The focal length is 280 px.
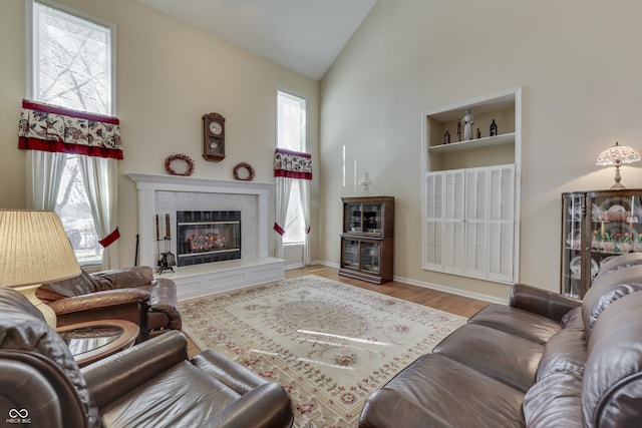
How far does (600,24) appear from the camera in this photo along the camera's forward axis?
118 inches

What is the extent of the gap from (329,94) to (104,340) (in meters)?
5.59

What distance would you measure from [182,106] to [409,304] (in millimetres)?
4352

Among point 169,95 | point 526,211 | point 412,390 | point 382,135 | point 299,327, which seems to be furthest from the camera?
point 382,135

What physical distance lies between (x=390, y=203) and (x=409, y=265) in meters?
1.06

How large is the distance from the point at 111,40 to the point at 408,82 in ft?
14.0

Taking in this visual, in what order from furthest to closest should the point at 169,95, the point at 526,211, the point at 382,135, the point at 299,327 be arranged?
the point at 382,135 > the point at 169,95 > the point at 526,211 > the point at 299,327

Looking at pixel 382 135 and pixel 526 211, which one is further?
pixel 382 135

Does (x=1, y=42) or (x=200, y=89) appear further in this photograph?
(x=200, y=89)

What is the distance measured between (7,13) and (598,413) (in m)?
5.34

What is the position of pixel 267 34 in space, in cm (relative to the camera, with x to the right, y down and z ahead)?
(-92, -309, 484)

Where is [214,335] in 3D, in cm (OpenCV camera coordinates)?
(-104, 118, 273)

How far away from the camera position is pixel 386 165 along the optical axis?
16.1 feet

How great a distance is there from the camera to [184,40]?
4.31m

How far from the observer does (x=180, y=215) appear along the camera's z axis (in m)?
4.27

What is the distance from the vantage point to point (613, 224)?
279 cm

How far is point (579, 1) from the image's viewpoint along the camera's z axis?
3.10 metres

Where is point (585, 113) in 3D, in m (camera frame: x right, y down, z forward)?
(2.89, -1.10, 3.08)

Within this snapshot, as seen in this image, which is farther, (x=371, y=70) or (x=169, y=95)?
(x=371, y=70)

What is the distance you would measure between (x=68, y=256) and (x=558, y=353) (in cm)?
226

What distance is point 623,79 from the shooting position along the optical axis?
2.88 meters

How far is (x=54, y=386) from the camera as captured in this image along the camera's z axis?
0.64 metres

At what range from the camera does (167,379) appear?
128 centimetres
